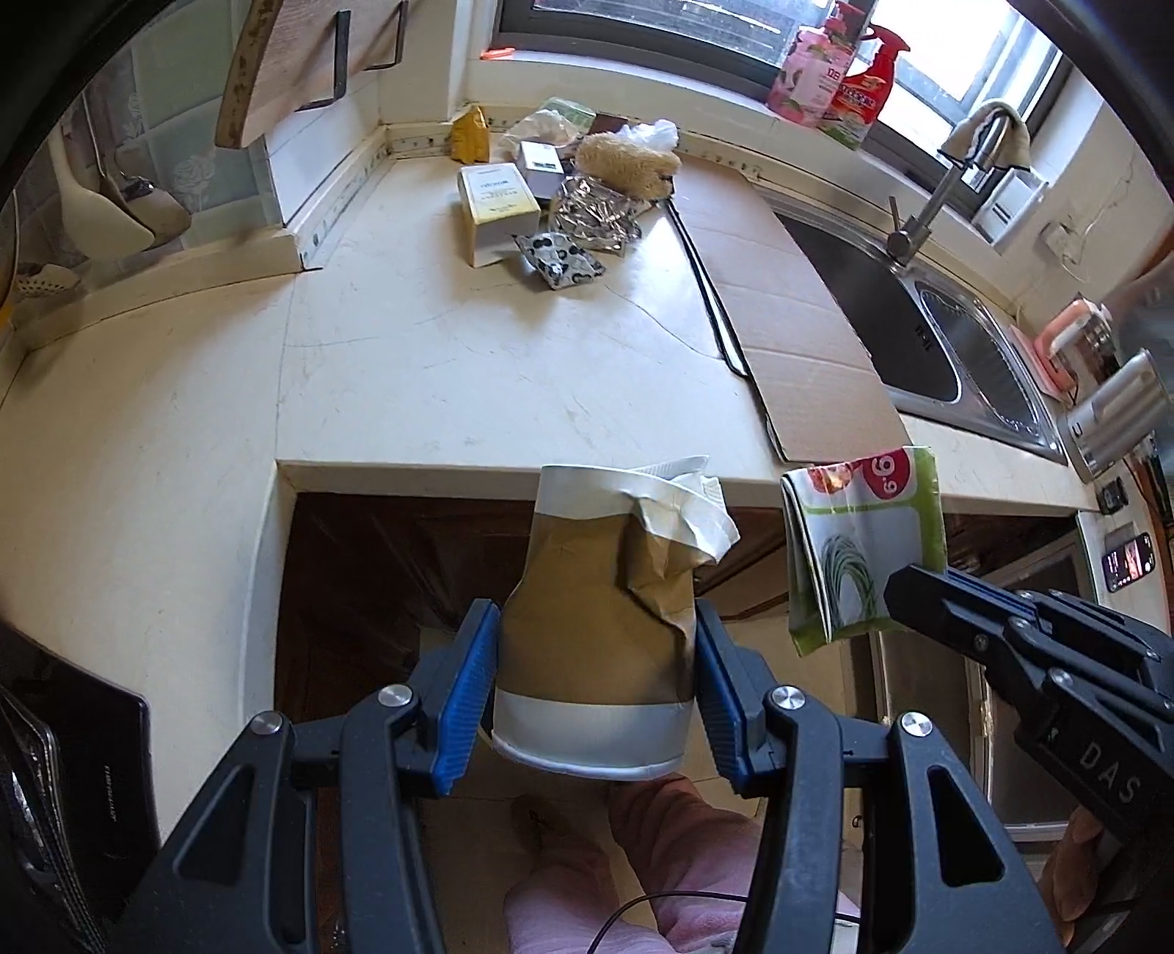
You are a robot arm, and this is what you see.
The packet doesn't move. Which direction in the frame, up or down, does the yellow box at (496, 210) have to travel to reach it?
down

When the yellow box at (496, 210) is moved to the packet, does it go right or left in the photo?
right

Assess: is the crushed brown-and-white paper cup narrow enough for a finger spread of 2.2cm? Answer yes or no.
No.

